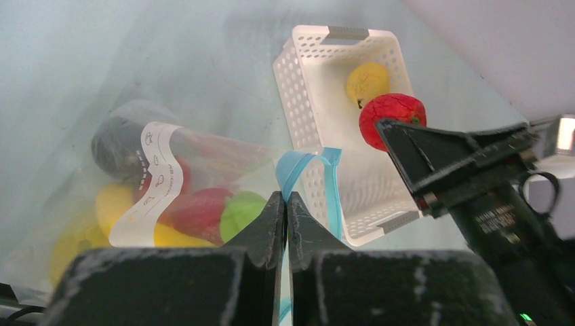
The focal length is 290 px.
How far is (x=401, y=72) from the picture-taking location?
1.555ft

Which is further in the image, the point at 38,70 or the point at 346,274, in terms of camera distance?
the point at 38,70

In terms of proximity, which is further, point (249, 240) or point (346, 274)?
point (249, 240)

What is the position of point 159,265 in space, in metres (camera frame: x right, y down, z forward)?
(-0.015, 0.012, 0.033)

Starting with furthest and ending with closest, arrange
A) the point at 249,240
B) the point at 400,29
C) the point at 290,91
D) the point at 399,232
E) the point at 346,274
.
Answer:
the point at 400,29 > the point at 399,232 > the point at 290,91 > the point at 249,240 > the point at 346,274

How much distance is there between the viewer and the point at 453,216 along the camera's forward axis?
0.822ft

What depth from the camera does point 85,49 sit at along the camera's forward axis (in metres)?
0.329

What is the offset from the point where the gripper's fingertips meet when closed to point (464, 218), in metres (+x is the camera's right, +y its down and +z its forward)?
(0.148, 0.027, 0.093)

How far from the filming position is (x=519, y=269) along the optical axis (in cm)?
21.8

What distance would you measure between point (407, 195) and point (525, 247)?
0.297 metres

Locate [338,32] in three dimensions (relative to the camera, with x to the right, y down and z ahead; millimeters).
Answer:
(70, -187, 417)

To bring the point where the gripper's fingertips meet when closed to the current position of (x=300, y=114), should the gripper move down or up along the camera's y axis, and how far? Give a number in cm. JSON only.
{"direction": "up", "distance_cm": 8.6}

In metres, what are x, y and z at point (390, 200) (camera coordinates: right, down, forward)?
(0.180, 0.065, 0.517)

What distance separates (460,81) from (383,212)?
0.448m

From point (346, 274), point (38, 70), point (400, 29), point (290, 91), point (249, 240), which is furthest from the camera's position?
point (400, 29)

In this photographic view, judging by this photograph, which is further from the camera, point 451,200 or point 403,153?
point 403,153

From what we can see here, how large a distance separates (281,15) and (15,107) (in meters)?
0.370

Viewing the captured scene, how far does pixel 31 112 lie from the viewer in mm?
295

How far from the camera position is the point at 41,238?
0.283 meters

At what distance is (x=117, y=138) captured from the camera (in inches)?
12.95

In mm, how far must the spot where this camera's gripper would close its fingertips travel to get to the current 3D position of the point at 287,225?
41

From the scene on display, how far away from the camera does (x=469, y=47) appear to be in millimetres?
696

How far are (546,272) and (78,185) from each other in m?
0.423

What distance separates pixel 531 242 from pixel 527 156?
0.065 m

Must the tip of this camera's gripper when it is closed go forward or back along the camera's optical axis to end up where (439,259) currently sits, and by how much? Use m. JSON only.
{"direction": "back", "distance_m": 0.115}

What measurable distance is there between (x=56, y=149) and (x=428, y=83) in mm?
663

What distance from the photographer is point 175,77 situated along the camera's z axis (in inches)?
14.70
